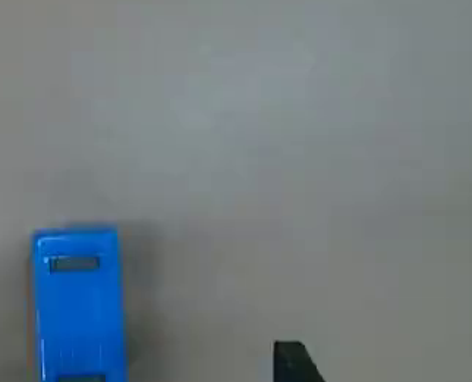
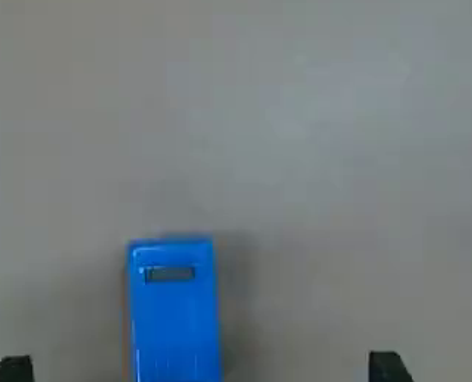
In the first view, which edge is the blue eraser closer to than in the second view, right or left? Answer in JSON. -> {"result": "left"}
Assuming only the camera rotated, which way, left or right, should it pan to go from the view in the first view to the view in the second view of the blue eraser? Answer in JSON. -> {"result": "left"}
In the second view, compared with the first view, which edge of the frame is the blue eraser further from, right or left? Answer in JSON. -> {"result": "left"}
